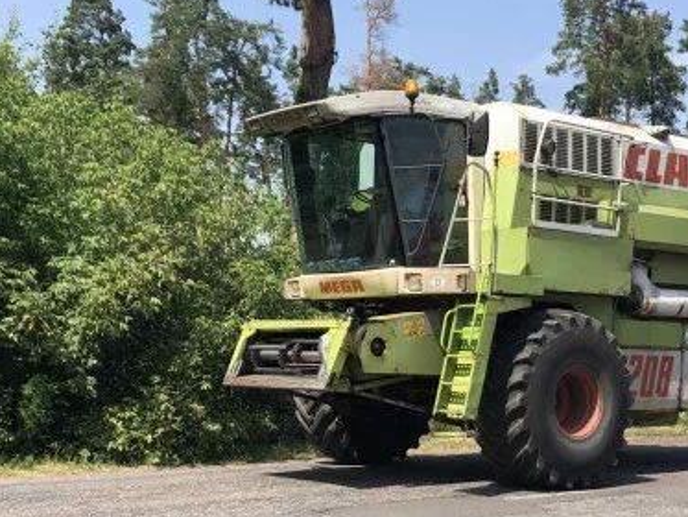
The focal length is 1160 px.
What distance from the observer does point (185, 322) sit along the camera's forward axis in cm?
1353

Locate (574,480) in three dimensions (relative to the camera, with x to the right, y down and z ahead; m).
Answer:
(2.12, 2.04, 10.40)

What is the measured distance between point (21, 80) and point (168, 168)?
131 inches

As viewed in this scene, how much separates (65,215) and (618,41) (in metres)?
46.3

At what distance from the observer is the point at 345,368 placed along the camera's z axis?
10.7m

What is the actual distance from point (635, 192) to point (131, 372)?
19.6ft

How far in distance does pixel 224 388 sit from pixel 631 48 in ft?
147

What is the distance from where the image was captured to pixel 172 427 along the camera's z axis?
12838 mm

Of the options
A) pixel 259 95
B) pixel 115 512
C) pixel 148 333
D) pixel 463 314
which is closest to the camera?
pixel 115 512

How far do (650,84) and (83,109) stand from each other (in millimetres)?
41517

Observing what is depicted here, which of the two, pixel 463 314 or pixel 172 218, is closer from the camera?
pixel 463 314

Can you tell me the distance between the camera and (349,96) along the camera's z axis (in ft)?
36.2

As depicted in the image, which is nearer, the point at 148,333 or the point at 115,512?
the point at 115,512

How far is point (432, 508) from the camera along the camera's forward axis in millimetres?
9025

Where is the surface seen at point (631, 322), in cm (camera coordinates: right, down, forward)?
(305, 67, 1209)

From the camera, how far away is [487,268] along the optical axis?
34.6 feet

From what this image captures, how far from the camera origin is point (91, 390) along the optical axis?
42.1ft

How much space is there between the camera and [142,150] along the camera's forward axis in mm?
14381

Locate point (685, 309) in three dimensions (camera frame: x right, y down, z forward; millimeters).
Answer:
(3702, 546, 12359)

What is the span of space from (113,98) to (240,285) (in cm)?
517

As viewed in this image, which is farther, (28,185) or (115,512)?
(28,185)

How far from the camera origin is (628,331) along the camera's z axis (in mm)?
12041

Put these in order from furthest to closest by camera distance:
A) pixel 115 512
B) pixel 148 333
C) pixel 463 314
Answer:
pixel 148 333
pixel 463 314
pixel 115 512
